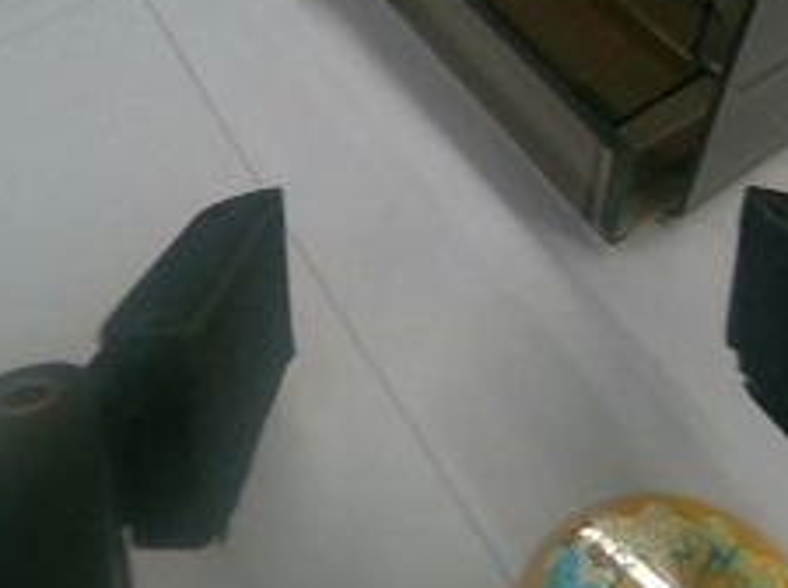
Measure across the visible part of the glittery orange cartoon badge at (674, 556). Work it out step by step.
True size ≈ 3.5 cm
Endpoints: (537, 556), (782, 556)
Apparent size = 782 - 537 = 245 px
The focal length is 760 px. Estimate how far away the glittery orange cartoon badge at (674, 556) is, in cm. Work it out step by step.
Depth = focal length * true size / apparent size = 760 * 3.5 / 245 = 10.9 cm
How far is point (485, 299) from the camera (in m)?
0.141
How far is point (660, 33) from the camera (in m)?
0.121
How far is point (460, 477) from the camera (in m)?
0.124
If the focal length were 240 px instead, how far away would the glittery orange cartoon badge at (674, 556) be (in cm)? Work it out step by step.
Depth = focal length * true size / apparent size = 240 * 3.5 / 245 = 3.4 cm
